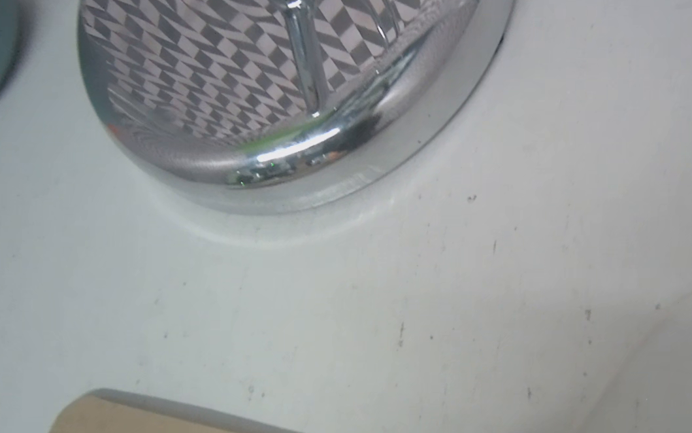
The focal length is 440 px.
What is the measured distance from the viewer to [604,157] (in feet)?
0.362

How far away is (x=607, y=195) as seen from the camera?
0.349 feet

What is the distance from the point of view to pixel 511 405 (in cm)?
9.8

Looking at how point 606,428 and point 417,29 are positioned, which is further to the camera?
point 417,29

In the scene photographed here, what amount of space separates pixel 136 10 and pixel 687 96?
0.171 metres

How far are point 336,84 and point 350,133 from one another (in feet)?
0.054

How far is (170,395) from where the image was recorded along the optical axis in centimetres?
14.2

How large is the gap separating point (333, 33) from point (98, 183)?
10.6 centimetres

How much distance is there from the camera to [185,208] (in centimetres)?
16.5

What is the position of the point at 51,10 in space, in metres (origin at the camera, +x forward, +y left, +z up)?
(0.234, 0.121, 0.079)

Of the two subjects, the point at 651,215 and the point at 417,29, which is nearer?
the point at 651,215

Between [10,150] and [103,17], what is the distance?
0.078 m

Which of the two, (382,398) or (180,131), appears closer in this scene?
(382,398)

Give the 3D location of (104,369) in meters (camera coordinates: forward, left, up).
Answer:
(0.156, 0.075, -0.047)

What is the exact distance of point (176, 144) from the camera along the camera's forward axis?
144mm

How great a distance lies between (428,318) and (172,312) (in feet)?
0.278

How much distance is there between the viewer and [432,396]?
10.8 cm

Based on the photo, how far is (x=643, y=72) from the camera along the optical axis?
0.374ft

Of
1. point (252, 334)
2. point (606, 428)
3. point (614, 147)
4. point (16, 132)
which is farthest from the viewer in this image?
point (16, 132)

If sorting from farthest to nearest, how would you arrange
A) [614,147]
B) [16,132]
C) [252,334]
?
1. [16,132]
2. [252,334]
3. [614,147]

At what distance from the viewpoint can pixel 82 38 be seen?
0.554 ft

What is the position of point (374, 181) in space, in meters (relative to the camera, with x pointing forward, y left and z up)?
(0.133, -0.010, 0.009)

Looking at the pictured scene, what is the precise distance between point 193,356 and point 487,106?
0.114 metres
